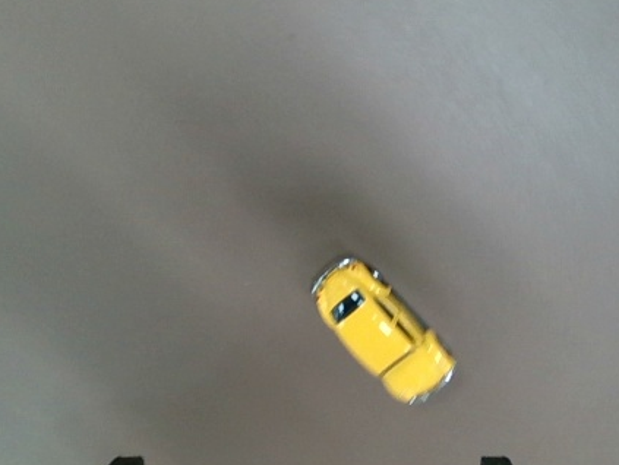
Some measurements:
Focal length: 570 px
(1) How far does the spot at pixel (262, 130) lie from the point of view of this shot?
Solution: Approximately 0.378 metres.
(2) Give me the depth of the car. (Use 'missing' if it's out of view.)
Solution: Approximately 0.361 metres.
